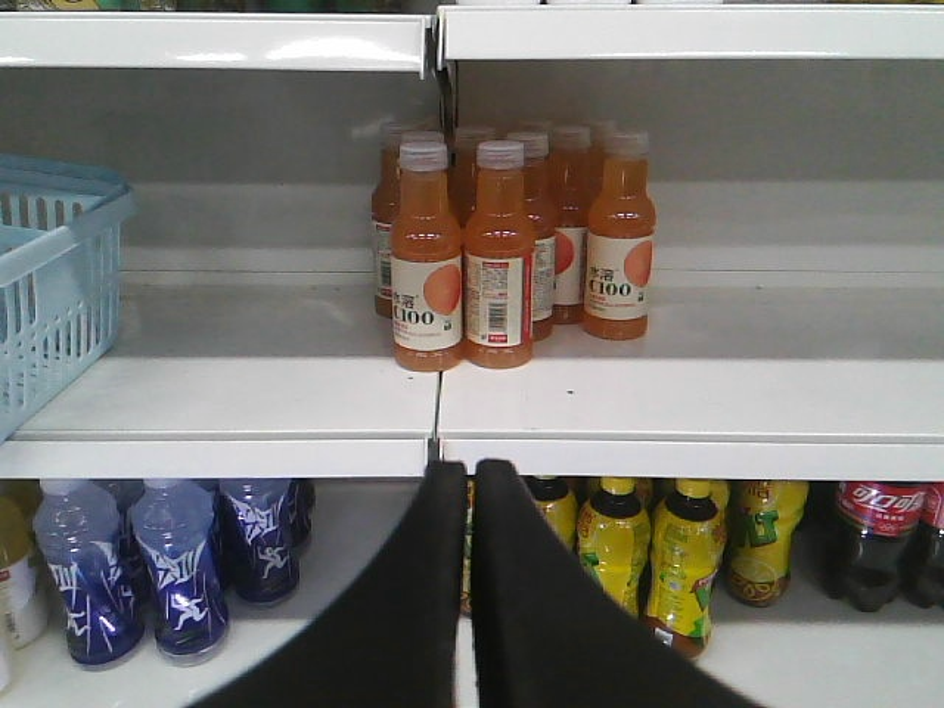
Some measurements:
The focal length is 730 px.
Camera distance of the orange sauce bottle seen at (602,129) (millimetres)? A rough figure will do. 731 mm.
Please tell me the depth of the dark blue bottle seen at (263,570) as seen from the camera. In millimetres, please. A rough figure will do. 780 mm.
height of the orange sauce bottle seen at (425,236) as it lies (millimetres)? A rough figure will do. 191 mm.
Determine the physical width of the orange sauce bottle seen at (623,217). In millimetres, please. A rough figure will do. 58 mm.
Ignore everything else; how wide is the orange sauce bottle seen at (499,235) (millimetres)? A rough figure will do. 59 mm.
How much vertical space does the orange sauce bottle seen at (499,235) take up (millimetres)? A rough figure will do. 191 mm.
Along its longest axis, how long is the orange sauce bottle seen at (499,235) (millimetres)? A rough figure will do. 199 mm.
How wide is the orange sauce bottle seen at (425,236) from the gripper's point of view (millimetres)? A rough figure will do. 60 mm.
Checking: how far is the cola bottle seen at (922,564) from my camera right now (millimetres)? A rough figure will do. 771 mm.
